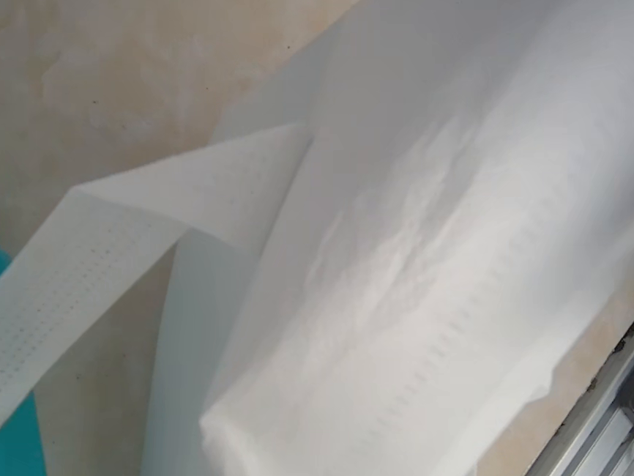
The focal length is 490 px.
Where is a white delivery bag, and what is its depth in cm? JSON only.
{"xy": [499, 136], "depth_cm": 6.9}
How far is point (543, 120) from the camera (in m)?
0.069
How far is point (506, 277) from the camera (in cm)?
7.5
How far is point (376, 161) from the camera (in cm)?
7.2
